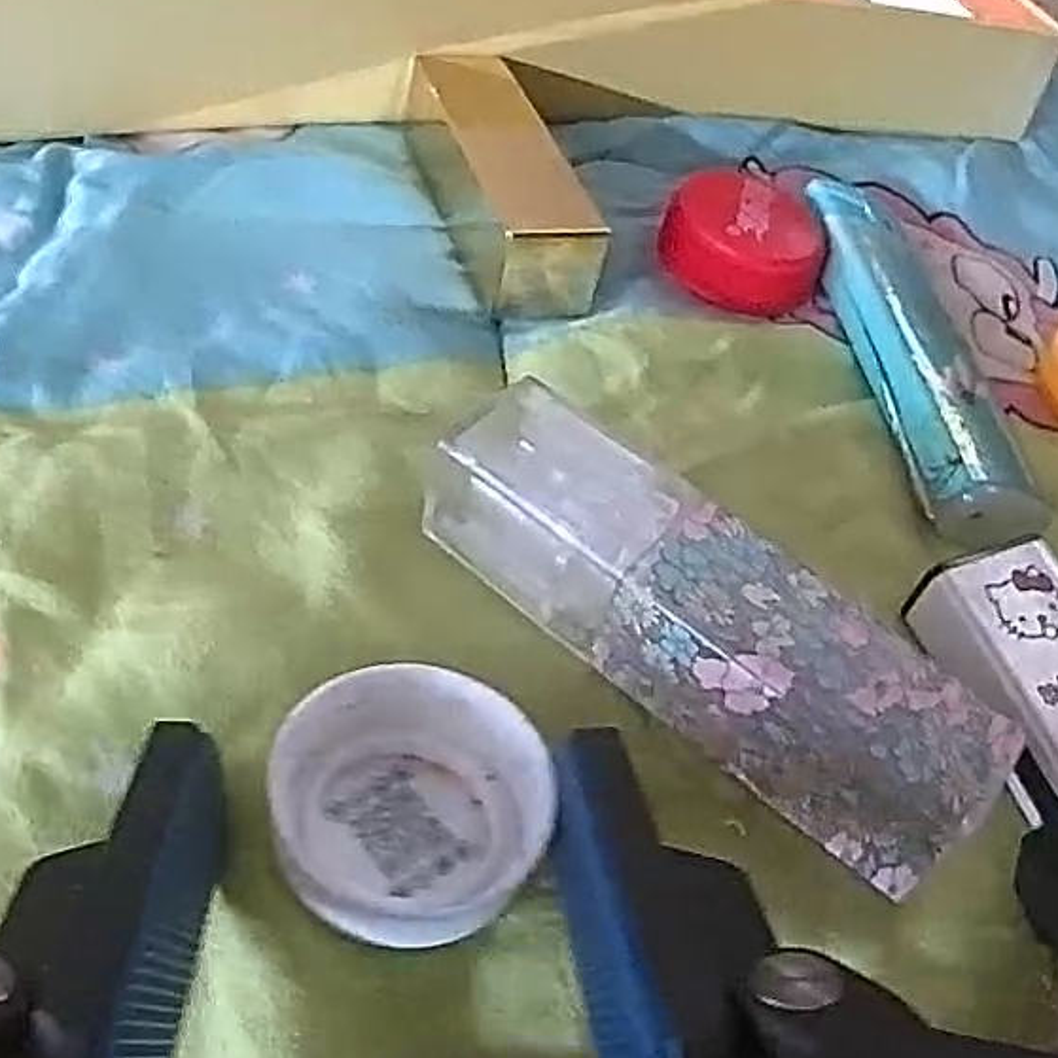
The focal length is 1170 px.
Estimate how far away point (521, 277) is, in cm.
18.7
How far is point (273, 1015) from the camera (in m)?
0.11
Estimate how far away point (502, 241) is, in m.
0.18
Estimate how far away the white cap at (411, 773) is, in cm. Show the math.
Real span ≈ 3.1 cm
Edge pixels: (411, 663), (411, 951)
Span in pixels = 951 − 663 = 288 px
Distance from the camera = focal length × real span / span in pixels = 1170 × 3.1 / 288 = 12.6 cm
